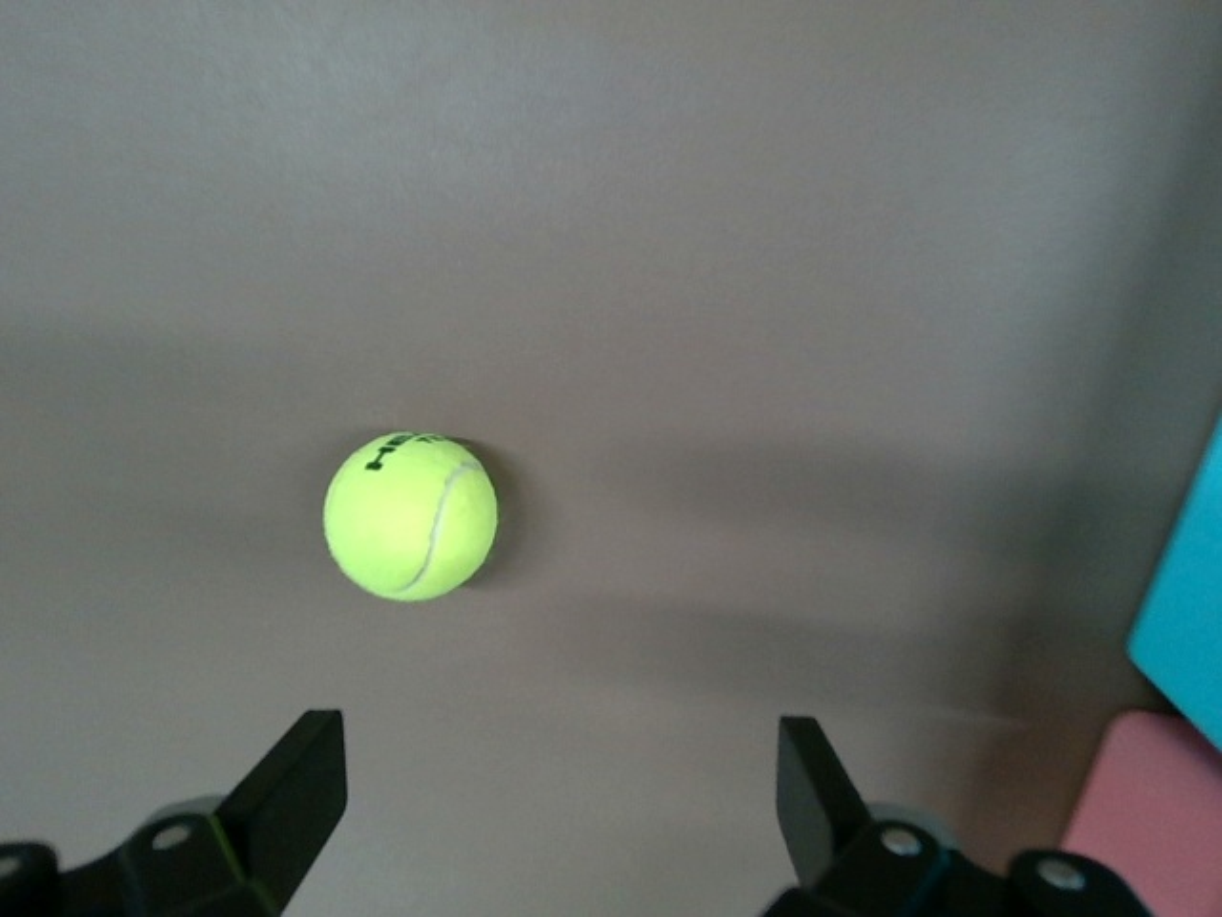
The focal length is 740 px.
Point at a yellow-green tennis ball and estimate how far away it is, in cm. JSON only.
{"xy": [411, 516], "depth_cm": 25.9}
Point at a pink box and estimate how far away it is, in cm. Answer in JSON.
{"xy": [1152, 826], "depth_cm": 32.0}
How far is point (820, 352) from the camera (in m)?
0.30
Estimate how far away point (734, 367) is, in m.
0.30
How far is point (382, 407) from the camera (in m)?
0.31
